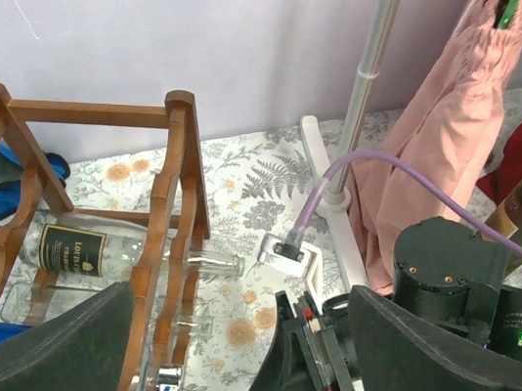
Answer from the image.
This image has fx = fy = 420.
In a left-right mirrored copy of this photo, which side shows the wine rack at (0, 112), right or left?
Right
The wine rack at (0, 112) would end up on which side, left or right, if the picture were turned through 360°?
Left
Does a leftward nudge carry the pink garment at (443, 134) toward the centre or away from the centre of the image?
Toward the centre
